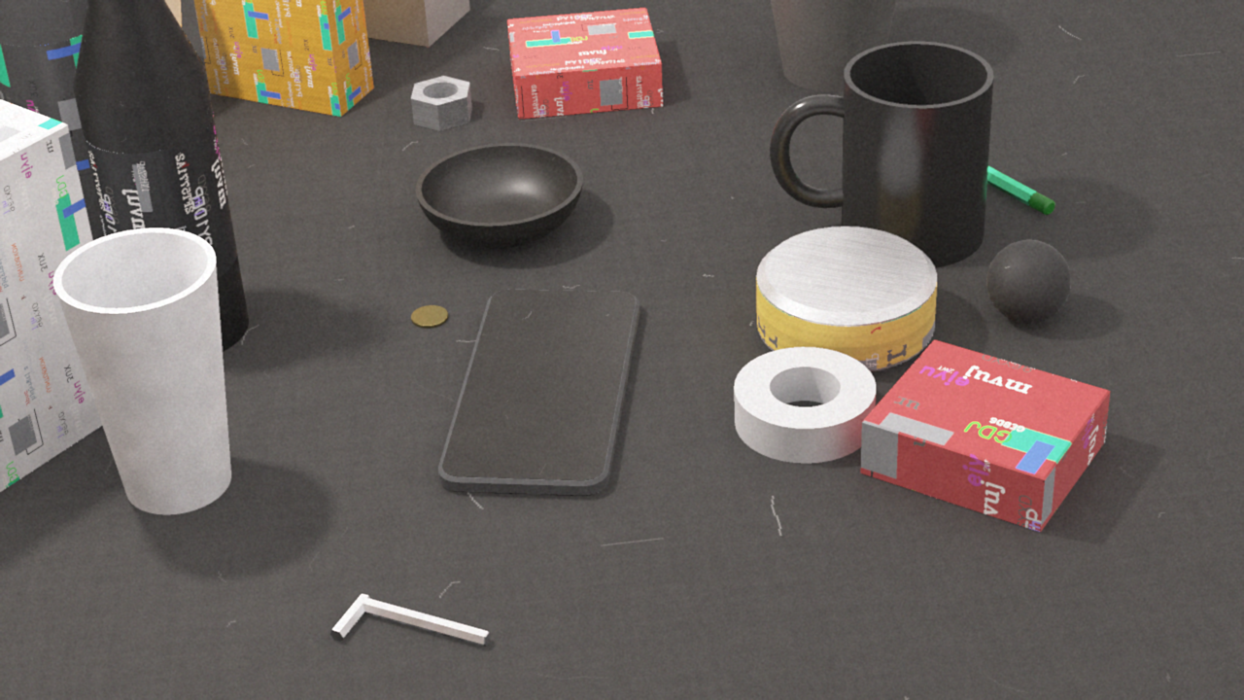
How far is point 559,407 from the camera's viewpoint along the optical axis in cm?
94.3

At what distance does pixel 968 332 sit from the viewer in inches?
39.11

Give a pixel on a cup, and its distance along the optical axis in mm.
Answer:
[153, 362], 851 mm

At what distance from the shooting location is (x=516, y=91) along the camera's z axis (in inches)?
46.68

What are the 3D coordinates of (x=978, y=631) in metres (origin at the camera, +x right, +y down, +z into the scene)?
(0.141, 0.111, 0.819)

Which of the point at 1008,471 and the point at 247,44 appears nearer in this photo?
the point at 1008,471

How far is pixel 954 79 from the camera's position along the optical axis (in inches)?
41.41

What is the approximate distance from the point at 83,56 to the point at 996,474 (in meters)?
0.443

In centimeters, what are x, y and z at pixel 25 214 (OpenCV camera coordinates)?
(-25.4, -5.8, 88.5)

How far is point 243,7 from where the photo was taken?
1.194 metres

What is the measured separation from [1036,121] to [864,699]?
48.0 centimetres

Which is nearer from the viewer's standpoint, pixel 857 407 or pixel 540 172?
pixel 857 407

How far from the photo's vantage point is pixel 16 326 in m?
0.899

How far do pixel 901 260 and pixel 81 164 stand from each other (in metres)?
0.428

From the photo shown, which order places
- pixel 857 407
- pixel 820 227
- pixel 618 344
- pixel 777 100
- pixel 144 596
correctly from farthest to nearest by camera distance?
pixel 777 100 > pixel 820 227 > pixel 618 344 > pixel 857 407 > pixel 144 596

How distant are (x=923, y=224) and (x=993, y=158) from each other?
12.6 centimetres

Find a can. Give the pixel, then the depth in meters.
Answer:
(847,296), 0.961 meters

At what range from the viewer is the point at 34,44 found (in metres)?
1.037

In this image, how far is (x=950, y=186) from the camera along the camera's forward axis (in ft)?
3.341
